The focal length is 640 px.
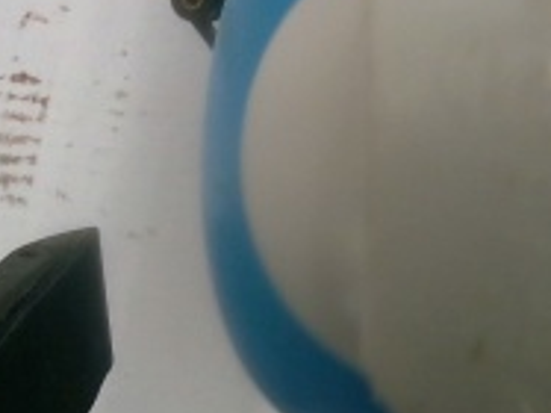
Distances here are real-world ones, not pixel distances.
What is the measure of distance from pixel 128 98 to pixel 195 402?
16.8cm

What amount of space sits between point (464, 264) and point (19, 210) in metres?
0.325

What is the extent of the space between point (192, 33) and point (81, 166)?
0.094m

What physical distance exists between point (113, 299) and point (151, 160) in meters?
0.078

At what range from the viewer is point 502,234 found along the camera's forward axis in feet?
0.228

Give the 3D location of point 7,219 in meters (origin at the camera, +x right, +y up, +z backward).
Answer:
(-0.146, -0.007, -0.353)

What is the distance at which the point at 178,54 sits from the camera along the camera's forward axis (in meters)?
0.351

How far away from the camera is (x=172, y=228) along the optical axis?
348 millimetres

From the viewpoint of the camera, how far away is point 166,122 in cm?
35.0

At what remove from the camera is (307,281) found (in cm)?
7.7

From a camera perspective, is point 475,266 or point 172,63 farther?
point 172,63

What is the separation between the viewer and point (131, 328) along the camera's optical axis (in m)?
0.347

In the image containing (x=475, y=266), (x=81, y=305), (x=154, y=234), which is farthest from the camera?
(x=154, y=234)

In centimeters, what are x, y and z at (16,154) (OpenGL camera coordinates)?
(-14.1, 2.8, -35.4)

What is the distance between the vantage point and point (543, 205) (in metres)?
0.069

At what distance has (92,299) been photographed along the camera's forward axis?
0.314 ft

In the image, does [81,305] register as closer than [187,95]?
Yes
